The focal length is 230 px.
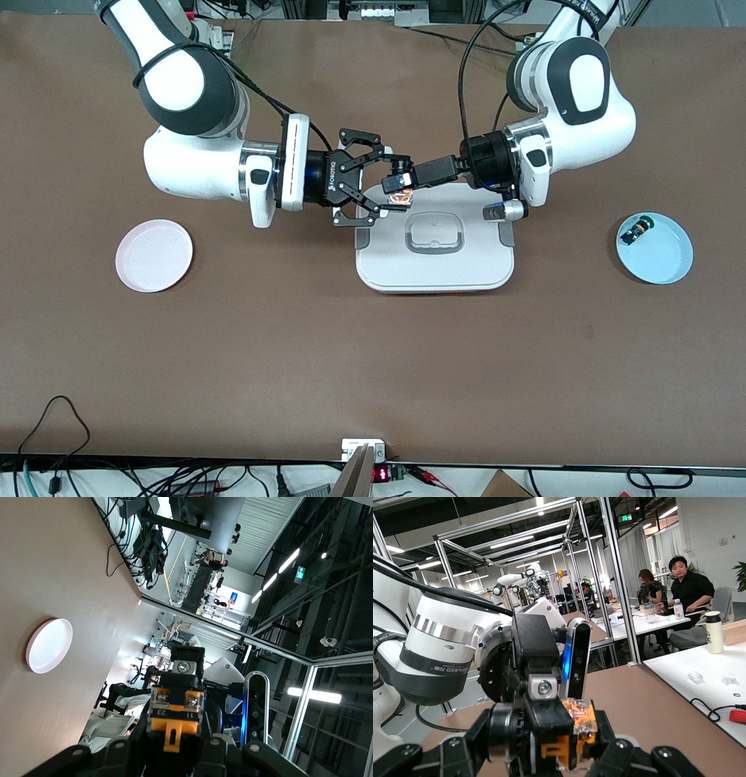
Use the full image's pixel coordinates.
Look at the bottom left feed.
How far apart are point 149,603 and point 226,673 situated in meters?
1.151

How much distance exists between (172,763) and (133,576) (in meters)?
1.169

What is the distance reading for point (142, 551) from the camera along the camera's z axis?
1105 mm

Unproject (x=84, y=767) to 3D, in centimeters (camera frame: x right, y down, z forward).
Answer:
(-4.9, 5.9, 10.4)

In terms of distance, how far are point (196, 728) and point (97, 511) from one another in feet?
2.617

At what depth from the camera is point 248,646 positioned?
1271mm

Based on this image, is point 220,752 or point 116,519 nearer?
point 220,752

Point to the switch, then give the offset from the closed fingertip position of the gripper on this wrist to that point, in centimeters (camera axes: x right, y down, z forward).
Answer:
(176, 715), offset (0.4, -2.2, -4.3)

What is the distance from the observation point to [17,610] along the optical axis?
0.549 m

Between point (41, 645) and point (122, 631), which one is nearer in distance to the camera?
point (41, 645)

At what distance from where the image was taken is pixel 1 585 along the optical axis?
48.7cm

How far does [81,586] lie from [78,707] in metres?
0.639

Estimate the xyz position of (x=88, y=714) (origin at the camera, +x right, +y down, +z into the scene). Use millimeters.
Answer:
(-566, 426, 1271)

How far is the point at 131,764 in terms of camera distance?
0.102 m

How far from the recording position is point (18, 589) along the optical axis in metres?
0.533

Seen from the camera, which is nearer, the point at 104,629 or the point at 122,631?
the point at 104,629

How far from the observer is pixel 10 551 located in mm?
481

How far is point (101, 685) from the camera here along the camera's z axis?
4.312ft
